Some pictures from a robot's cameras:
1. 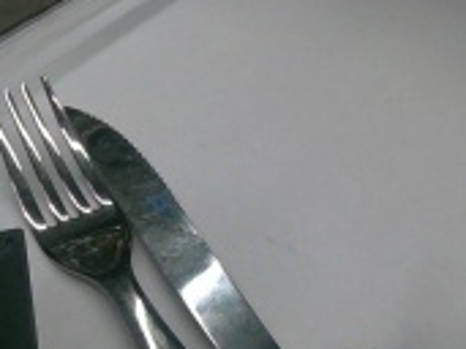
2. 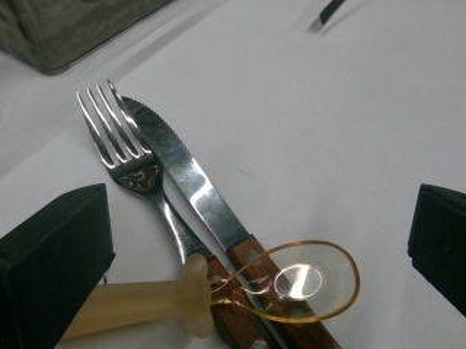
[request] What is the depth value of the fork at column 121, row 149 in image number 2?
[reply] 157 mm
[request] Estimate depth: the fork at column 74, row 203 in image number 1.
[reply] 168 mm
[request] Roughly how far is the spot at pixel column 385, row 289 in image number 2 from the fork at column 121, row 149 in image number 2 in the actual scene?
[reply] 137 mm
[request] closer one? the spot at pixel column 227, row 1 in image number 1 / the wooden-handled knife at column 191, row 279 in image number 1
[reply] the wooden-handled knife at column 191, row 279 in image number 1
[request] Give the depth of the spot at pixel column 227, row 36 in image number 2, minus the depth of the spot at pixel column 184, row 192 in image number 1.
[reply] 53 mm
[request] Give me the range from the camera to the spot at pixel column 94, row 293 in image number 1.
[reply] 153 mm
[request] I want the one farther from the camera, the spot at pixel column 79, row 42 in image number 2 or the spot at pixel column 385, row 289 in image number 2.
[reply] the spot at pixel column 79, row 42 in image number 2
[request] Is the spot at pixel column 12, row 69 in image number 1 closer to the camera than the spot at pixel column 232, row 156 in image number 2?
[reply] no
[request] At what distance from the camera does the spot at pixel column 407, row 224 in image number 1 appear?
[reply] 176 mm
